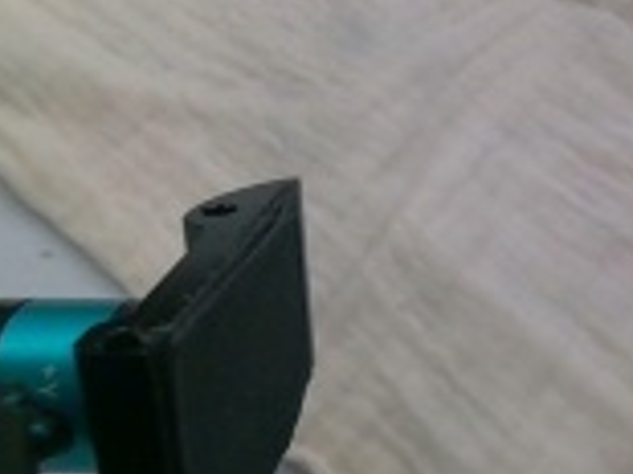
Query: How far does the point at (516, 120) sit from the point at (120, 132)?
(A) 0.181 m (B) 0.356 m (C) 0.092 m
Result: C
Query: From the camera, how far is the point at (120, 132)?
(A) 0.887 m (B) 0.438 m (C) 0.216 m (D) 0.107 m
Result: C
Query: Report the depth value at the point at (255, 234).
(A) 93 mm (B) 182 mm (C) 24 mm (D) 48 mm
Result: A
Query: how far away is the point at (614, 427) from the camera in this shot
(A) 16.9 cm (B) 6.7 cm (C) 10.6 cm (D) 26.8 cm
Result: A
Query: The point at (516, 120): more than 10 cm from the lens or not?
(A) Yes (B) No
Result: A
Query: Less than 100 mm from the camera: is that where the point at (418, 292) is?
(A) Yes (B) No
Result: B
